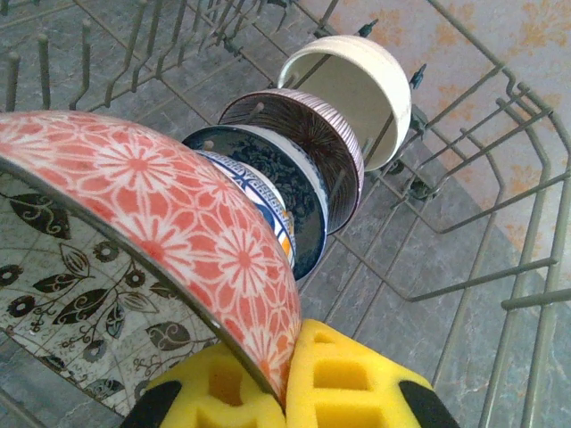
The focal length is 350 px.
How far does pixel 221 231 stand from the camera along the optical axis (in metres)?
0.069

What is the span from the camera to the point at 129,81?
325 millimetres

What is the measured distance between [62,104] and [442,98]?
1.470 feet

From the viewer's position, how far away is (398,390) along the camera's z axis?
60 millimetres

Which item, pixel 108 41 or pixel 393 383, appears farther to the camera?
pixel 108 41

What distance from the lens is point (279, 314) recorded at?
0.073 meters

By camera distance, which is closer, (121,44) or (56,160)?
(56,160)

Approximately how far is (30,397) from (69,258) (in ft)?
0.466

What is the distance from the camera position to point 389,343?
0.314 m

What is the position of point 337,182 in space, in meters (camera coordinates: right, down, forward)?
(0.028, -0.017, 0.204)

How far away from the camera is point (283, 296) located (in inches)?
3.07

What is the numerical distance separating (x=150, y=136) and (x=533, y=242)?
0.822ft

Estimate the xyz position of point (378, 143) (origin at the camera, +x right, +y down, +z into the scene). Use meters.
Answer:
(0.065, -0.049, 0.252)

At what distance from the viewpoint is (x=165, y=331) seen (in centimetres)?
13.9

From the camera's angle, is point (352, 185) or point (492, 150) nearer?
point (352, 185)

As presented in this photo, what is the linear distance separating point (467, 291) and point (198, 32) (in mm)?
384

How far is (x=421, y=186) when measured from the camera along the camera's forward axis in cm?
41.6
